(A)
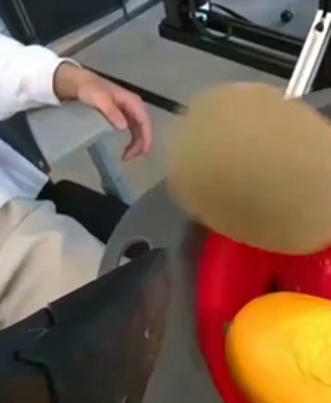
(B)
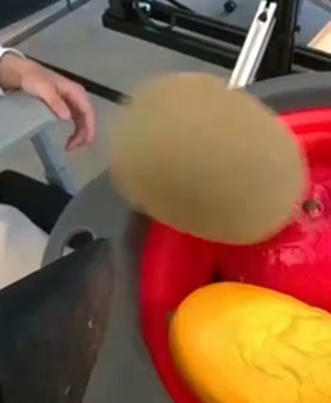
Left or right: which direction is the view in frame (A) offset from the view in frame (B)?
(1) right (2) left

(2) left

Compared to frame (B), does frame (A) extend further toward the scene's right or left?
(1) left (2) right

(1) left

